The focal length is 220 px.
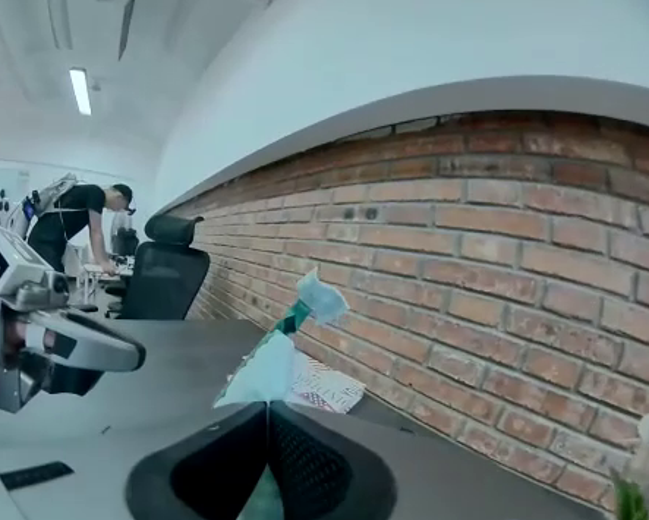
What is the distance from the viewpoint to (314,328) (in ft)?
2.159

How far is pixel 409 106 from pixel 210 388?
29.19 inches

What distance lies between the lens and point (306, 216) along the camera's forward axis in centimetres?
75.9

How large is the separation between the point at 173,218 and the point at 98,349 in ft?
3.312

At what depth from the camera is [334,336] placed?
607 millimetres

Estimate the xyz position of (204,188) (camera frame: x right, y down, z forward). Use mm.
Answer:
(-796, -520, 1359)

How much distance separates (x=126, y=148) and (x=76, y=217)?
10.802 feet

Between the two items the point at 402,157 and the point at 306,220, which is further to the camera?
the point at 306,220

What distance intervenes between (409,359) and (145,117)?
4.816 m

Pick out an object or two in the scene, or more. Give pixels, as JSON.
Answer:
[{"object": "fabric", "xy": [271, 361]}]

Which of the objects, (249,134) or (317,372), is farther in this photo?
(249,134)

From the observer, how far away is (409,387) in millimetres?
452

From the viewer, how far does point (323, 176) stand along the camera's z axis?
2.414 feet

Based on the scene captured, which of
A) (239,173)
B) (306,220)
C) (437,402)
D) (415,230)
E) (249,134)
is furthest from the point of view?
(239,173)

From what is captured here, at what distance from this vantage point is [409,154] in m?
0.549

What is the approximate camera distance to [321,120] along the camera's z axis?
1.882 feet

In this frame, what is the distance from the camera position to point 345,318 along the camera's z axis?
59.6 cm

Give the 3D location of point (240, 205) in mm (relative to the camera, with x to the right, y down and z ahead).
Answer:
(-422, -292, 1093)
